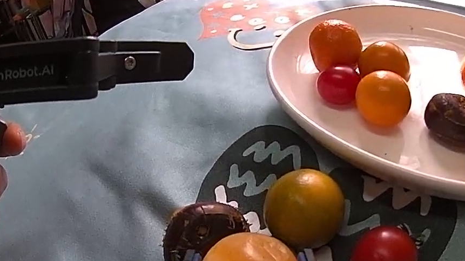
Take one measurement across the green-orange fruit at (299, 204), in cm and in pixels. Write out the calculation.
True size ≈ 3.7 cm
Opposite edges: (271, 185), (338, 231)
Size in pixels = sqrt((338 - 271)^2 + (231 - 185)^2) = 81 px
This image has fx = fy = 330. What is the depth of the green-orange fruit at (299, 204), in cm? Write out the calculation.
Distance from the camera = focal length * true size / size in pixels = 330 * 3.7 / 81 = 15.1 cm
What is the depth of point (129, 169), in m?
0.223
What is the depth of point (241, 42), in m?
0.333
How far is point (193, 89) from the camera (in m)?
0.279
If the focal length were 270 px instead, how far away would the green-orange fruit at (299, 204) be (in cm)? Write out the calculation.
Distance from the camera = focal length * true size / size in pixels = 270 * 3.7 / 81 = 12.3 cm
